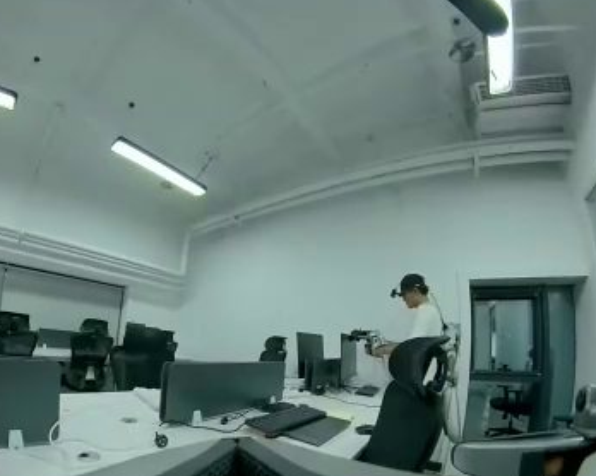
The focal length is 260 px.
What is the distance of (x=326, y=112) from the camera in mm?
2829

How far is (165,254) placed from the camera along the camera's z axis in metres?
3.725

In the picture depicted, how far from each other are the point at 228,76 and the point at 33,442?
2950 millimetres

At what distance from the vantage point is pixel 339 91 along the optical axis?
261.8 centimetres

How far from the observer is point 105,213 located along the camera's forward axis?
301.7 cm

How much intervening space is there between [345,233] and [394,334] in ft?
4.085

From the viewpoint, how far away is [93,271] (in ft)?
9.175

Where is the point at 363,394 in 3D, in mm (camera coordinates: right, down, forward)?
(550, 1132, 1728)

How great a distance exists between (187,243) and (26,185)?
249.6 centimetres

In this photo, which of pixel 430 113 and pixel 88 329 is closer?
pixel 88 329

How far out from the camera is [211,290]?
3717 millimetres

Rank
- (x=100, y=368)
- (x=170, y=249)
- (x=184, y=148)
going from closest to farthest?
(x=100, y=368), (x=184, y=148), (x=170, y=249)

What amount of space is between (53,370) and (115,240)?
324.4 centimetres

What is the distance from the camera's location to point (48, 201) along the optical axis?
93.09 inches

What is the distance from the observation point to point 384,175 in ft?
9.242

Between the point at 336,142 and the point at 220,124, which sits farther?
the point at 336,142

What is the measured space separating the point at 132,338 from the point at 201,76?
2447 mm

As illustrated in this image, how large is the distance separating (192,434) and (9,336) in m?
1.931

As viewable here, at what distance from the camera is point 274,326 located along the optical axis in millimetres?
3005

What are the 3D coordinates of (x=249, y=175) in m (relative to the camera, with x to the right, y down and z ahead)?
(-0.653, -0.888, 3.665)

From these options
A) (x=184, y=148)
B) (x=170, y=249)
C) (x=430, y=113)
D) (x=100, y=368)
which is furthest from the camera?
(x=170, y=249)

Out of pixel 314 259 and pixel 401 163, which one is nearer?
pixel 401 163

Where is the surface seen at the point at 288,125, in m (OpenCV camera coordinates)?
(-0.073, -1.270, 2.991)
